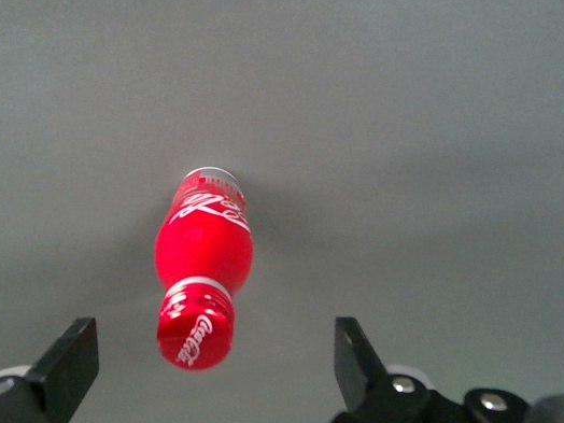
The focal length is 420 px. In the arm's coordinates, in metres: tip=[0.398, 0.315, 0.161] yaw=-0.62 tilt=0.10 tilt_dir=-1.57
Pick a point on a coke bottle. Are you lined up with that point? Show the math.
Coke bottle: at (202, 269)
Where the gripper would land: (211, 326)
Offset right in the picture ≈ -0.003 m
Offset up in the picture ≈ 0.010 m
Picture right, in the arm's axes = (cos(yaw), sin(yaw)) = (cos(-0.62), sin(-0.62)) = (0.814, -0.581)
Picture up, in the arm's axes = (-sin(yaw), cos(yaw)) = (0.581, 0.814)
Move = offset right × picture right + offset up × picture up = -0.003 × (0.814, -0.581) + 0.010 × (0.581, 0.814) = (0.003, 0.010) m
Goal = tip + move = (0.398, 0.315) + (0.003, 0.010) = (0.401, 0.325) m
Distance to move = √(0.003² + 0.010²) = 0.010 m
Lined up (within 0.02 m)? 0.010 < 0.02, so yes
